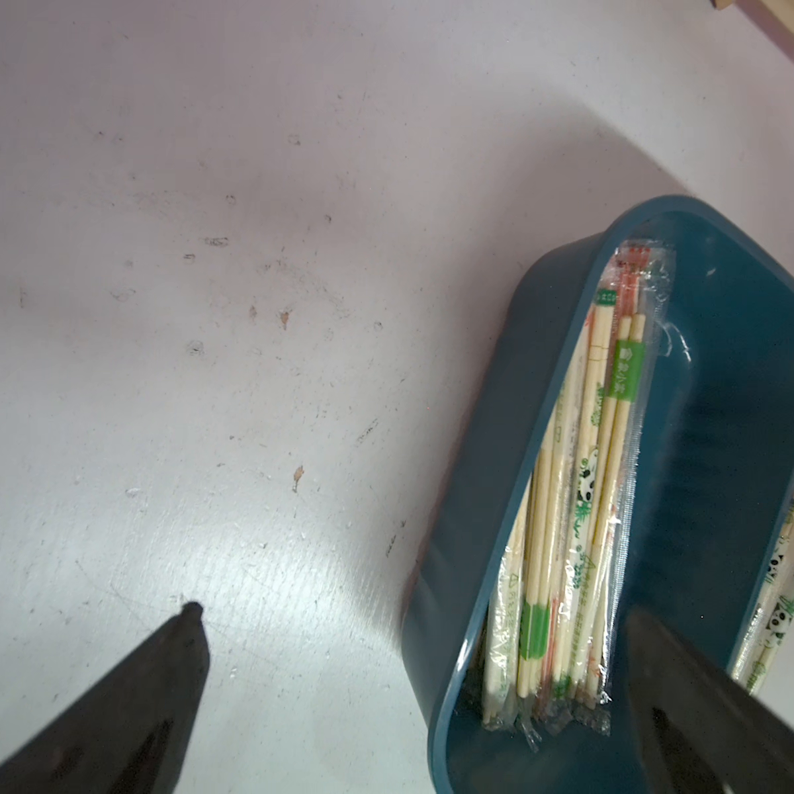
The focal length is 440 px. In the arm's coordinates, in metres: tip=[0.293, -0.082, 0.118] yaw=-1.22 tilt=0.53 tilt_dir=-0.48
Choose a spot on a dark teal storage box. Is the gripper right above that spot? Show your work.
Dark teal storage box: at (736, 382)
Spot straight below the gripper: (311, 489)
Gap right in the image: about 0.235 m
Gap up in the image: about 0.036 m
Image right, in the arm's axes = (cos(yaw), sin(yaw)) = (cos(-1.22), sin(-1.22)) = (0.344, -0.939)
Image up, in the arm's axes = (-sin(yaw), cos(yaw)) = (0.939, 0.344)
Move = gap right * image right + gap up * image up = 0.235 * (0.344, -0.939) + 0.036 * (0.939, 0.344) = (0.115, -0.208) m
Target = tip + move = (0.293, -0.082) + (0.115, -0.208) = (0.408, -0.290) m
Distance to move = sqrt(0.115^2 + (-0.208)^2) = 0.238 m
Lined up (within 0.02 m)? 0.238 >= 0.02, so no
